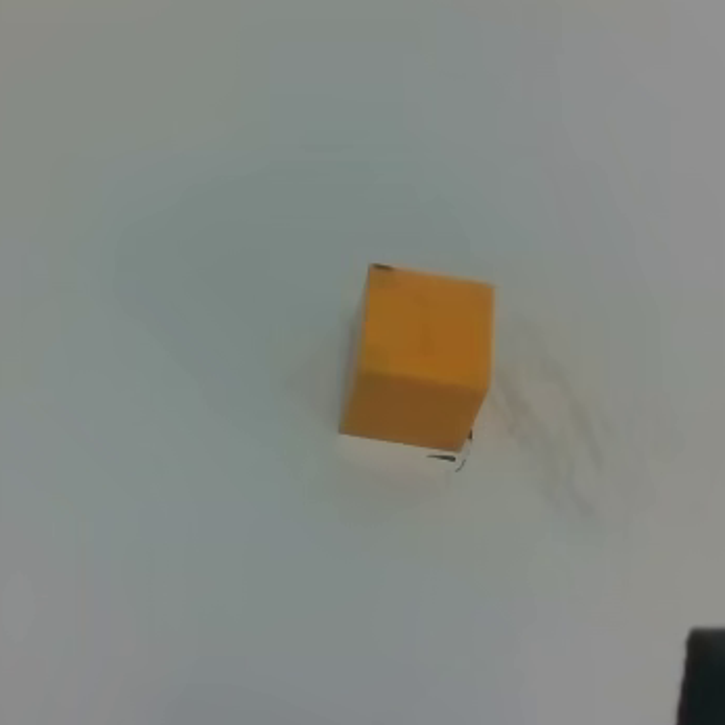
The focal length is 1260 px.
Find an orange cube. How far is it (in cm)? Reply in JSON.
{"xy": [421, 375], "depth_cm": 36.5}
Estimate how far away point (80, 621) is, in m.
0.369
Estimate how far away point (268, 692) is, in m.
0.363
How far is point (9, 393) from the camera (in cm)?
40.7
